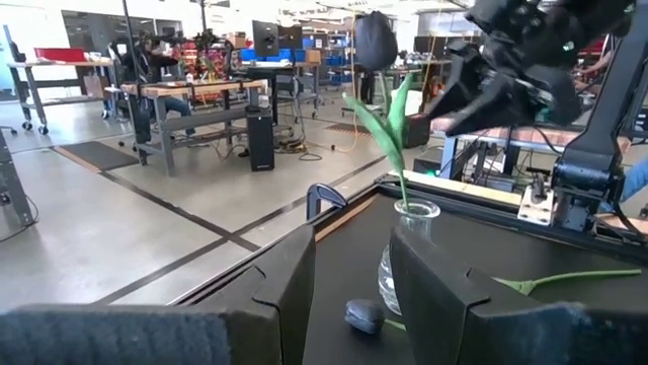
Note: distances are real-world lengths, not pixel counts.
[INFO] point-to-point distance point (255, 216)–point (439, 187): 197.1 centimetres
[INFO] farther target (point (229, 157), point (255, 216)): Point (229, 157)
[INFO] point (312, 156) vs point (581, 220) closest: Point (581, 220)
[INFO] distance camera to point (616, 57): 49.1 centimetres
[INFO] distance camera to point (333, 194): 64.2 centimetres
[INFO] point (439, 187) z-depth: 72.9 centimetres
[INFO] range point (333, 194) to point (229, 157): 346.9 centimetres
